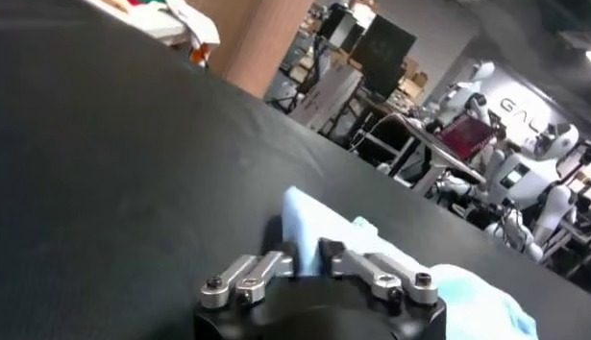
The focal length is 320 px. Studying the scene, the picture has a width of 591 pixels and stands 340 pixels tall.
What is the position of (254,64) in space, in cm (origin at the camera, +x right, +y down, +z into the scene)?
(-20.2, -51.2, 154.3)

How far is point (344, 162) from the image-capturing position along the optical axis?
51.3 cm

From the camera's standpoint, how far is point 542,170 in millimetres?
1772

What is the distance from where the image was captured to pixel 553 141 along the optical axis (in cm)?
172.4

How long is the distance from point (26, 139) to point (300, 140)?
1.109 ft

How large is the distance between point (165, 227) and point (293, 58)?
5.876m

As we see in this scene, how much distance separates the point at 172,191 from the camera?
23.4 centimetres

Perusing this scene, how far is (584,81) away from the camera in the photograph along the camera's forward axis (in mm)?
5600

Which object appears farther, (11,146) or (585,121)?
(585,121)

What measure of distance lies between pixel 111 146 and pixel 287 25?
129.6cm

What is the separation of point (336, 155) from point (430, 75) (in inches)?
279.47

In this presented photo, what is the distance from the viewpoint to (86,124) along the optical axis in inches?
9.53

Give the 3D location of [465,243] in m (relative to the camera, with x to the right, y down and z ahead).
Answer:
(0.281, 0.121, 0.516)

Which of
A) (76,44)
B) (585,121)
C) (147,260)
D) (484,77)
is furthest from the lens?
(585,121)

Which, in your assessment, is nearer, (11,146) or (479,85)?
(11,146)

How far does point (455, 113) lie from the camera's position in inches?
111.07

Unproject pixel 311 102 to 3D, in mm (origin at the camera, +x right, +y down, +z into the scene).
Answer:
(148, -611, 2863)

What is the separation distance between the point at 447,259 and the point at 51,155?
440mm

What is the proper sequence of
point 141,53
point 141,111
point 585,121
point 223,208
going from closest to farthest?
point 223,208, point 141,111, point 141,53, point 585,121

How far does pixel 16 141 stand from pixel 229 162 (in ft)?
0.529

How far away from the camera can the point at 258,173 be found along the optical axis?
33.0 cm

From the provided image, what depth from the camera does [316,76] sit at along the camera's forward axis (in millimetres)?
3786

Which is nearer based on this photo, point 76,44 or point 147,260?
point 147,260
